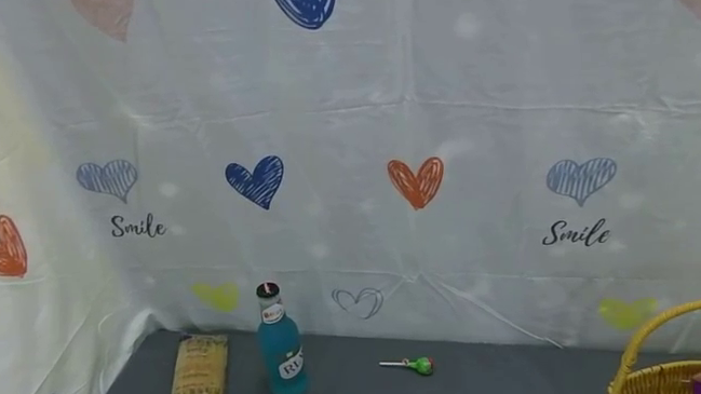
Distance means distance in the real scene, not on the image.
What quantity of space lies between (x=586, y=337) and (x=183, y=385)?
1.954ft

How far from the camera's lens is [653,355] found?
744 mm

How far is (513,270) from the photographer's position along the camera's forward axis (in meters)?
0.707

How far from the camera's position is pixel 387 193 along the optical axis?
672 mm

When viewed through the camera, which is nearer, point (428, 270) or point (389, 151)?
point (389, 151)

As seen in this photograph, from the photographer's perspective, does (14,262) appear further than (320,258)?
No

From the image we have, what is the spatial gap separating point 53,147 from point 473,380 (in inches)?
26.09

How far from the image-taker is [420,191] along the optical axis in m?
0.663

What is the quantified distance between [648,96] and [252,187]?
48.8cm

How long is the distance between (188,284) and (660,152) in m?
0.695

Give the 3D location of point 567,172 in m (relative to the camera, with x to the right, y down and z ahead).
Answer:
(0.266, -0.033, 0.628)

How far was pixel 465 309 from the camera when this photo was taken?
75.4 cm

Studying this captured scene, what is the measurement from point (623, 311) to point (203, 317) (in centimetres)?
65.7

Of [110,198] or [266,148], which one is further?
[110,198]

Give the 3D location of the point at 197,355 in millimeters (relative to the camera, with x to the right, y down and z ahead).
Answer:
(-231, 267, 758)

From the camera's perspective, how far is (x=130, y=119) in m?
0.668

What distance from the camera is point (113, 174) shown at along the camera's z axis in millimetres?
718

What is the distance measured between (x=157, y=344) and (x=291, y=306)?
24.8cm

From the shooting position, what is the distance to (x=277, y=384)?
0.687m

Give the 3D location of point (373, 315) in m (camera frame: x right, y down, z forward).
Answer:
(0.036, 0.208, 0.790)

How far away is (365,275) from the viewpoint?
753mm
